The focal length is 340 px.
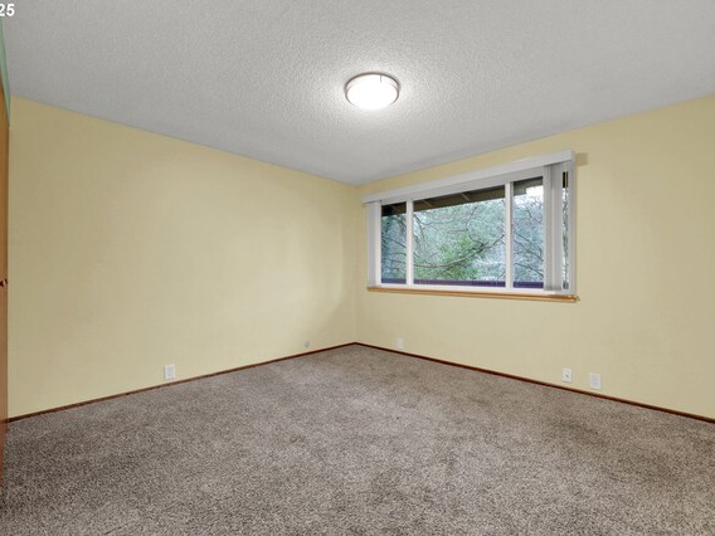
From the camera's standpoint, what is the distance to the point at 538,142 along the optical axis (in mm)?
3213

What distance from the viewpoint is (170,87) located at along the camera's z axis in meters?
2.36

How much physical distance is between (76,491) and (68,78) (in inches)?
97.0

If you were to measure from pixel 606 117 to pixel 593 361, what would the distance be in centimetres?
203

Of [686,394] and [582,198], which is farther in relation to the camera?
[582,198]

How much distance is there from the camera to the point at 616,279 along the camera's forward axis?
2.78 metres

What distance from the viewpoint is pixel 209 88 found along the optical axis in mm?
2366

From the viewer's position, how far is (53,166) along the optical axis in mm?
2618

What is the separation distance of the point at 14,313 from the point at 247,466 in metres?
2.06

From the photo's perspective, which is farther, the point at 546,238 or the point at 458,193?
the point at 458,193

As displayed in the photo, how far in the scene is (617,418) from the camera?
245 cm

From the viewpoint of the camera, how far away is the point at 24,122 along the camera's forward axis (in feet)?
8.25

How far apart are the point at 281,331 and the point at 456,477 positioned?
8.98 ft

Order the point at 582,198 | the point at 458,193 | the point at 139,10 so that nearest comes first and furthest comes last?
the point at 139,10, the point at 582,198, the point at 458,193

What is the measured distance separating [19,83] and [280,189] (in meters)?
2.26

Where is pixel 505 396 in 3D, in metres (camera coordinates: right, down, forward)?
(1.26, 1.10, 2.90)

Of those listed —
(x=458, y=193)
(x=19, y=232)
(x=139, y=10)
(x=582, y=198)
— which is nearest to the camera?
(x=139, y=10)

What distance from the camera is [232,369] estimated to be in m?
3.63

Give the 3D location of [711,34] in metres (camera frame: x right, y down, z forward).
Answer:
(1.89, -1.24, 1.80)

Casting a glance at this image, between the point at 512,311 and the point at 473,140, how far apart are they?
1.72 metres

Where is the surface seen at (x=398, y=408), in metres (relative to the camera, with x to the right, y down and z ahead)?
(0.32, 1.10, 2.68)

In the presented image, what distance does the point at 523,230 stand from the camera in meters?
3.46

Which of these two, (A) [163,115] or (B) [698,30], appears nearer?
(B) [698,30]
